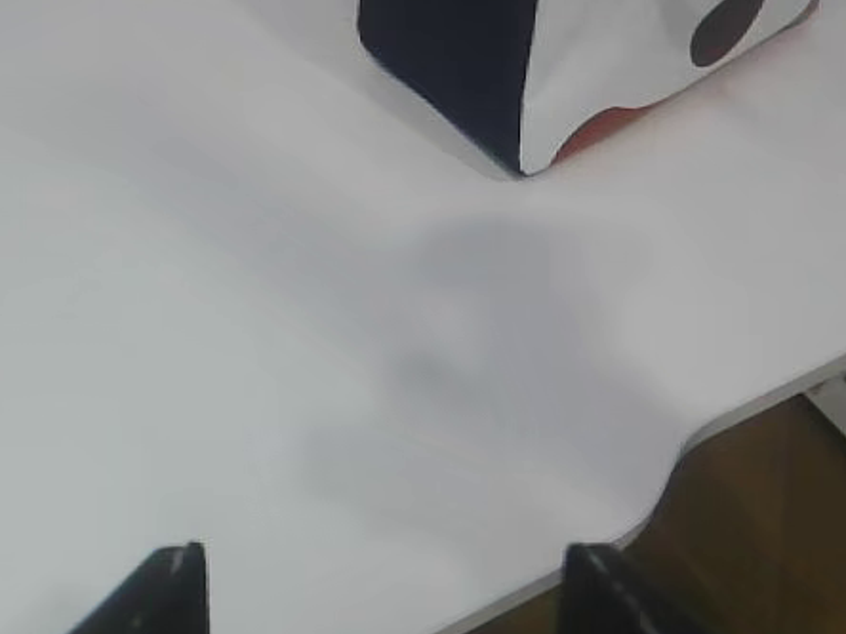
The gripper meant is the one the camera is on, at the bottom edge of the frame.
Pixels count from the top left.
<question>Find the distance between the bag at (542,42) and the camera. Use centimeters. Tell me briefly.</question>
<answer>The bag lies at roughly 41.0 cm from the camera.</answer>
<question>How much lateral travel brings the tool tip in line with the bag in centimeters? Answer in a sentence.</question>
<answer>Compared with the fingertips, the bag sits off to the side by 7.0 cm right.</answer>
